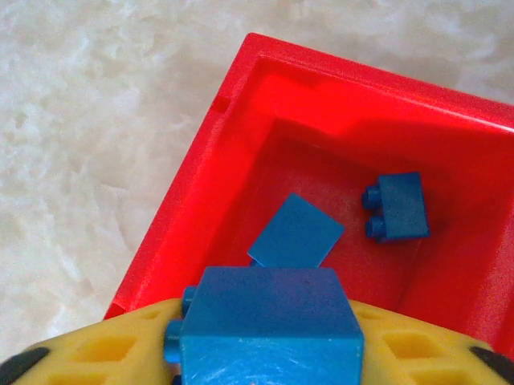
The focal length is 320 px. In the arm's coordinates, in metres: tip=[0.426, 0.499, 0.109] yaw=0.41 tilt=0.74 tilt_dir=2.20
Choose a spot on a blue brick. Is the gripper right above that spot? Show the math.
Blue brick: at (269, 317)
Spot straight below the gripper: (259, 315)
Error right in the image ~ 0.007 m
Error up in the image ~ 0.002 m
Image right, in the arm's axes = (cos(yaw), sin(yaw)) = (cos(0.41), sin(0.41)) = (0.917, 0.399)
Image up, in the arm's axes = (-sin(yaw), cos(yaw)) = (-0.399, 0.917)
Move = error right * image right + error up * image up = 0.007 * (0.917, 0.399) + 0.002 * (-0.399, 0.917) = (0.006, 0.005) m
Goal = tip + move = (0.426, 0.499) + (0.006, 0.005) = (0.432, 0.504) m
Distance to move = sqrt(0.006**2 + 0.005**2) = 0.008 m
Lined up (within 0.02 m)? 0.008 < 0.02, so yes
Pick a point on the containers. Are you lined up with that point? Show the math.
Containers: at (181, 201)
Spot straight below the gripper: (259, 315)
Error right in the image ~ -0.032 m
Error up in the image ~ 0.039 m
Image right, in the arm's axes = (cos(yaw), sin(yaw)) = (cos(0.41), sin(0.41)) = (0.917, 0.399)
Image up, in the arm's axes = (-sin(yaw), cos(yaw)) = (-0.399, 0.917)
Move = error right * image right + error up * image up = -0.032 * (0.917, 0.399) + 0.039 * (-0.399, 0.917) = (-0.045, 0.023) m
Goal = tip + move = (0.426, 0.499) + (-0.045, 0.023) = (0.381, 0.522) m
Distance to move = sqrt((-0.045)**2 + 0.023**2) = 0.051 m
Lined up (within 0.02 m)? 0.051 >= 0.02, so no
